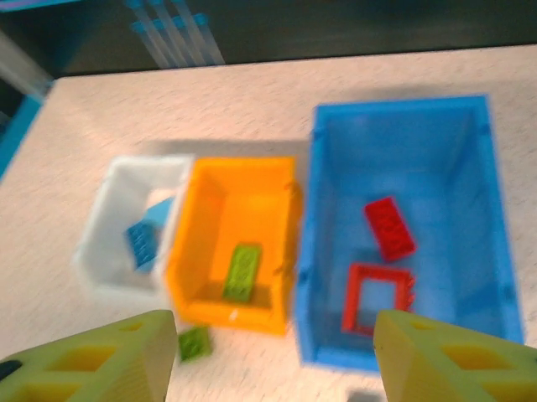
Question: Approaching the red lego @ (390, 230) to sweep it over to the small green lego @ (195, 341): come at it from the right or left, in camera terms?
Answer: right

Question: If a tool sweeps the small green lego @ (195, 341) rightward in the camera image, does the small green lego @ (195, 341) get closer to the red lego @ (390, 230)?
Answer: yes

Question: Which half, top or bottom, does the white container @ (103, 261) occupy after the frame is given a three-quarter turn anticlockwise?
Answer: top

